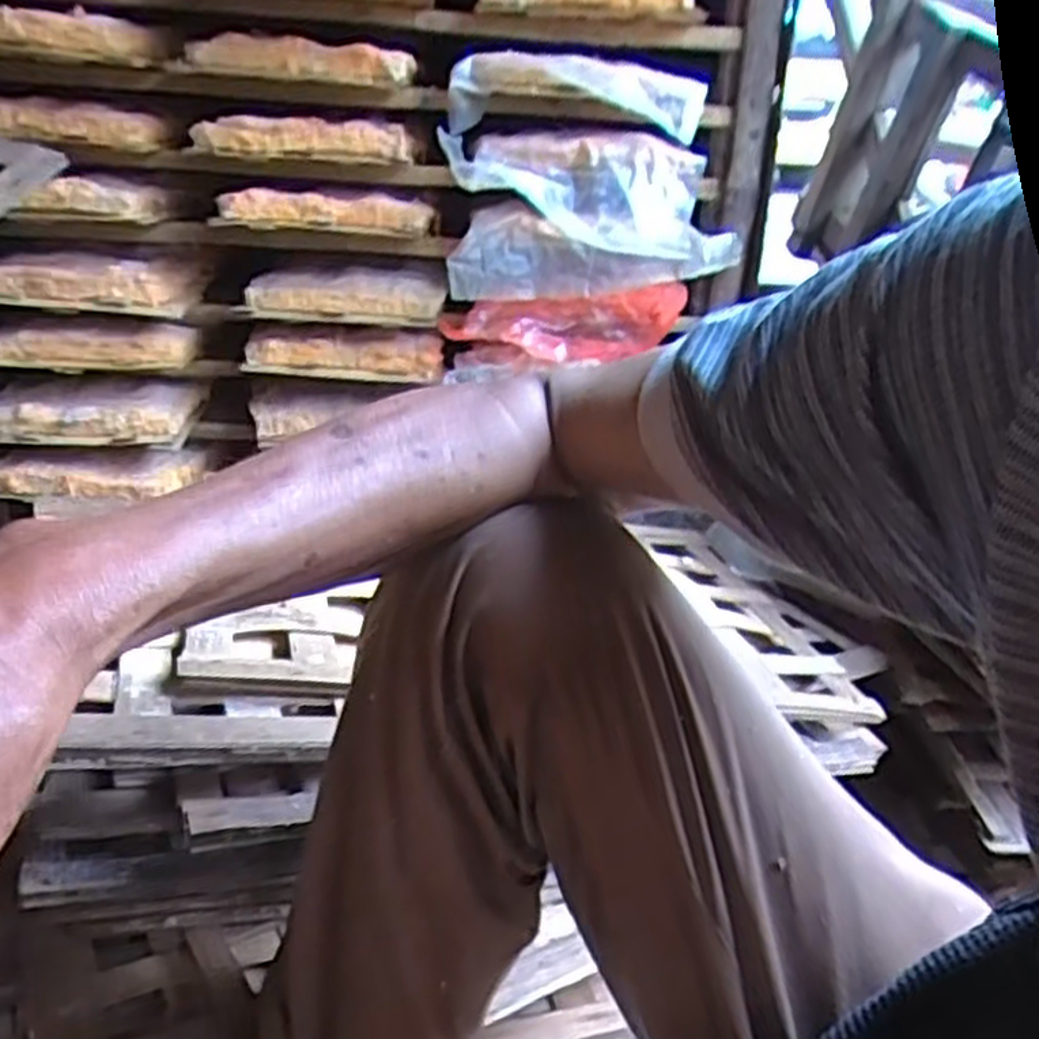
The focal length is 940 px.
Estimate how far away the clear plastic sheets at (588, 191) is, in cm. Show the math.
Opposite edges: (447, 259), (739, 259)
True size: about 32.8 cm
Apparent size = 739 - 447 = 292 px
Distance from the camera = focal length * true size / apparent size = 940 * 32.8 / 292 = 105.6 cm
